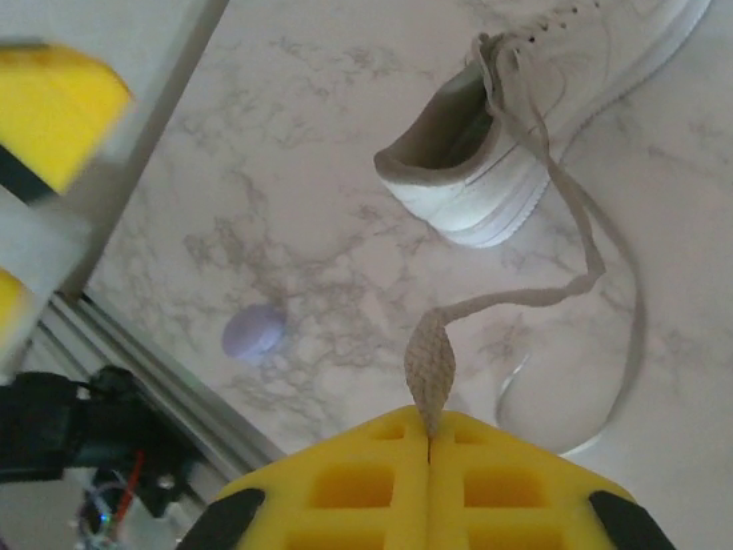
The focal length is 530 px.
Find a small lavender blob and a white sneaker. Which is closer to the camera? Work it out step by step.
Small lavender blob: pixel (256, 329), depth: about 46.3 cm
White sneaker: pixel (457, 169), depth: about 32.3 cm
Depths: 32.3 < 46.3
Closer to the camera: white sneaker
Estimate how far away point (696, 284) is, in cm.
31.5
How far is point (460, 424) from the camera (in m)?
0.084
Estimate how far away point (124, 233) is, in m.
0.681
